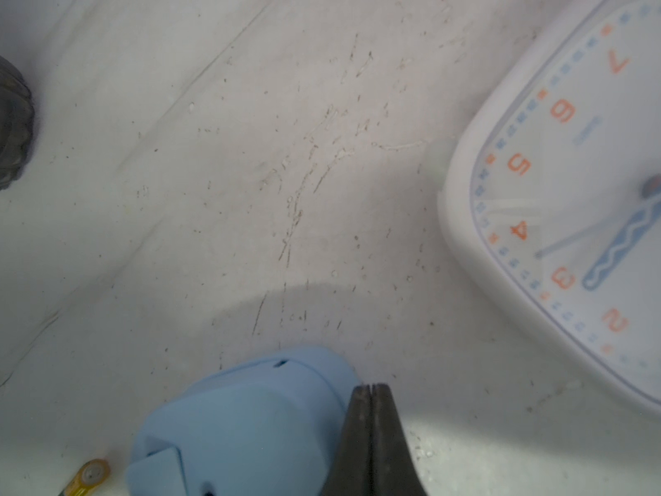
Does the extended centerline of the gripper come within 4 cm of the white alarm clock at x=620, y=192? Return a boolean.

false

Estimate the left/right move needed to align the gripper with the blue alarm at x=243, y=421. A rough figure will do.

left by 4 cm

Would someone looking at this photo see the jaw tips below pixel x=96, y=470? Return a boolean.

false

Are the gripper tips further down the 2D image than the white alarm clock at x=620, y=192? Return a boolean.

true

